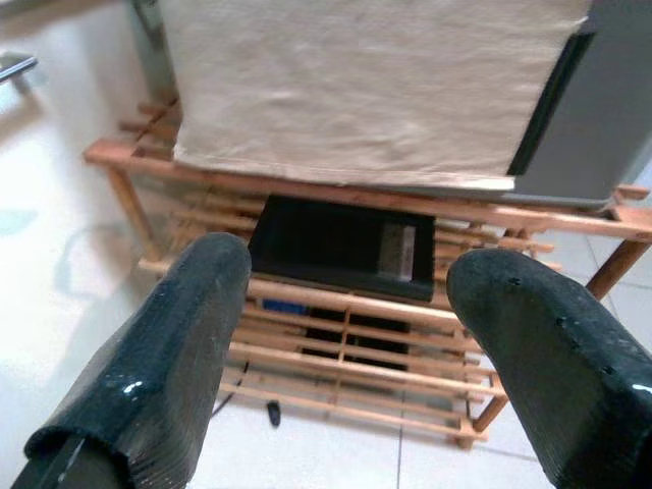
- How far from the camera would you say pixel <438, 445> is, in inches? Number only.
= 31.9
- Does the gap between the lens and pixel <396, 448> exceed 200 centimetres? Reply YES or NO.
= NO
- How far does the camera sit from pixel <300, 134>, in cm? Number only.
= 37.3
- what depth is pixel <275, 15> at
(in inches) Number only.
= 12.2
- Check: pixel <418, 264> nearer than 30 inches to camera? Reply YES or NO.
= YES
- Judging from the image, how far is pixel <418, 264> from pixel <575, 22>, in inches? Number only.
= 12.6
